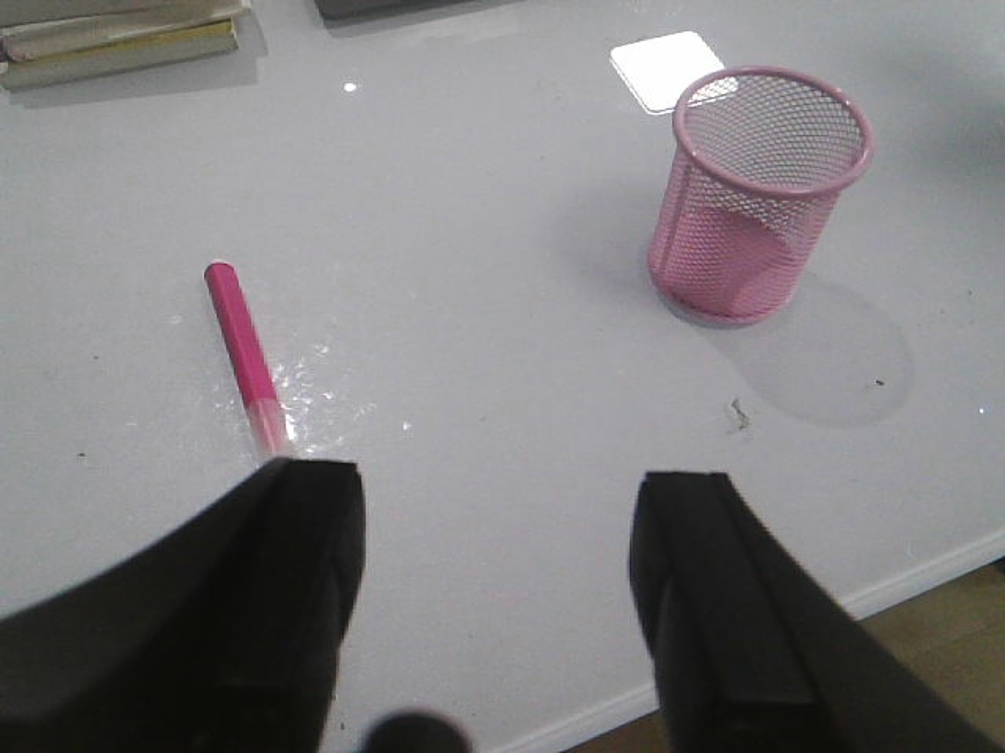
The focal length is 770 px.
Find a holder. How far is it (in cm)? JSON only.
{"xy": [765, 196], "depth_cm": 33.0}
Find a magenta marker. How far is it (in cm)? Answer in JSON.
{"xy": [244, 353], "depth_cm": 37.5}
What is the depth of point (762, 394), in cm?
38.1
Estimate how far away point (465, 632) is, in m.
0.315
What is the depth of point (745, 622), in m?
0.083
